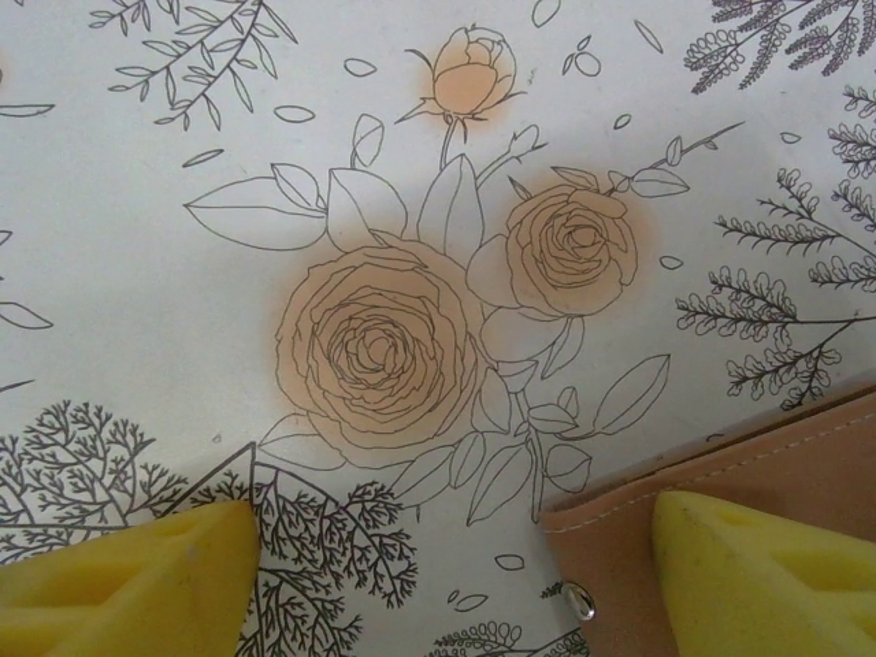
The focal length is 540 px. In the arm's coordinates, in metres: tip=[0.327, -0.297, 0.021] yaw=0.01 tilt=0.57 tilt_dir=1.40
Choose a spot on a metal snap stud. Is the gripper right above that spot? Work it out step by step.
Metal snap stud: pixel (582, 600)
Going straight down, the gripper lands at: (449, 517)
Error right in the picture ≈ 0.024 m
Error up in the picture ≈ -0.014 m
Picture right, in the arm's axes = (cos(yaw), sin(yaw)) = (cos(0.01), sin(0.01)) = (1.000, 0.010)
Picture up, in the arm's axes = (-sin(yaw), cos(yaw)) = (-0.010, 1.000)
Move = error right * picture right + error up * picture up = 0.024 * (1.000, 0.010) + (-0.014) * (-0.010, 1.000) = (0.024, -0.014) m
Target = tip + move = (0.327, -0.297) + (0.024, -0.014) = (0.351, -0.311) m
Length of the move = sqrt(0.024^2 + (-0.014)^2) = 0.028 m
Lined up (within 0.02 m)? 0.028 >= 0.02, so no
